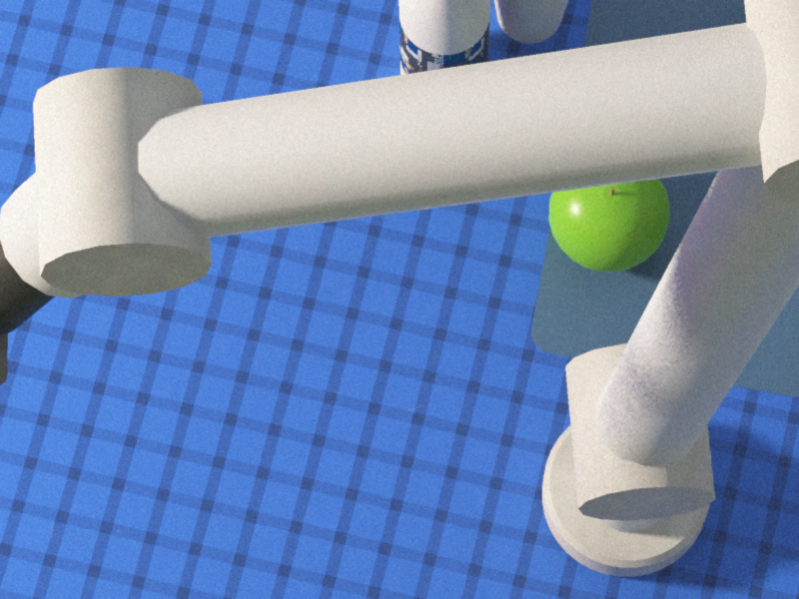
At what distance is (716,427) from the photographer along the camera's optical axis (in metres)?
2.23

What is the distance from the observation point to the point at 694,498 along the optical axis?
2.04 metres

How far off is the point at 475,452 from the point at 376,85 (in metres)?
0.69

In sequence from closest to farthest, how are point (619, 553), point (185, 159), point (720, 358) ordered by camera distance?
point (185, 159)
point (720, 358)
point (619, 553)

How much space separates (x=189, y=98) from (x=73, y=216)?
0.286 ft

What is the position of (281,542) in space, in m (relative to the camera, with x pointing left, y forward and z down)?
(0.079, 2.209, 0.162)

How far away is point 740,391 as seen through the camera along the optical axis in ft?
7.34

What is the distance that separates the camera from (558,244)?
87.88 inches

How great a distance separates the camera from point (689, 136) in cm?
149.6

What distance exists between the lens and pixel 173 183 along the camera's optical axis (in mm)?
1605

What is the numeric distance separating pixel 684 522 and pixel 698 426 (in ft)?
0.80

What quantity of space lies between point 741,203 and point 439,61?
629mm

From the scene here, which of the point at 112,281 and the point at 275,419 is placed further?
the point at 275,419

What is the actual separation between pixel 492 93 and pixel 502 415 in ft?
2.36

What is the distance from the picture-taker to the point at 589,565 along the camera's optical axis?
219.0 centimetres

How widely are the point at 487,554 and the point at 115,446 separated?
0.854 feet

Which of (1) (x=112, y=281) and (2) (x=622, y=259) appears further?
(2) (x=622, y=259)

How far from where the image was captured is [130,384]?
2.24 meters

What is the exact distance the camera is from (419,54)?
2200 mm

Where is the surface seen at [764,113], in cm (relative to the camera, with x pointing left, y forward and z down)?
(-16.2, 147.7, -8.3)

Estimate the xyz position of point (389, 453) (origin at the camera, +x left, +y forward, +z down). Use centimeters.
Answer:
(0.7, 222.6, 10.3)

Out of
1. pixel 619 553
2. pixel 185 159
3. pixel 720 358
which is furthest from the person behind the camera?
pixel 619 553
